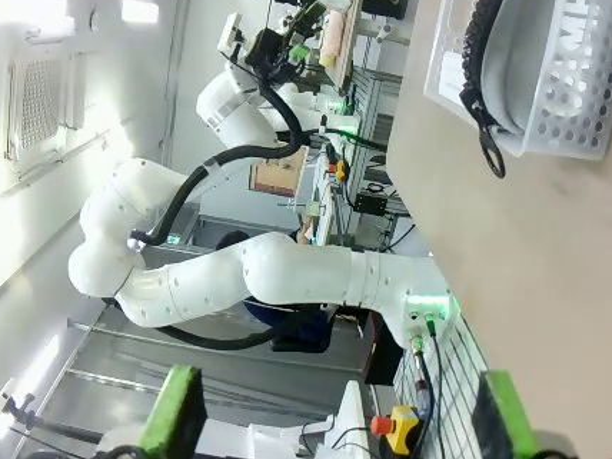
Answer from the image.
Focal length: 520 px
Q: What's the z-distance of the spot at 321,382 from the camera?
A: ~314.2 centimeters
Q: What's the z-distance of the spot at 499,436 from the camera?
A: ~10.6 centimeters
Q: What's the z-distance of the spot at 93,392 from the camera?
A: ~318.2 centimeters
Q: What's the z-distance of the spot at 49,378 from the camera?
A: ~319.7 centimeters
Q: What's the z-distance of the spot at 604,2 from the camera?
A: ~30.5 centimeters
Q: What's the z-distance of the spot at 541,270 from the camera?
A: ~49.3 centimeters
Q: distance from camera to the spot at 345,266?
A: ~83.8 centimeters
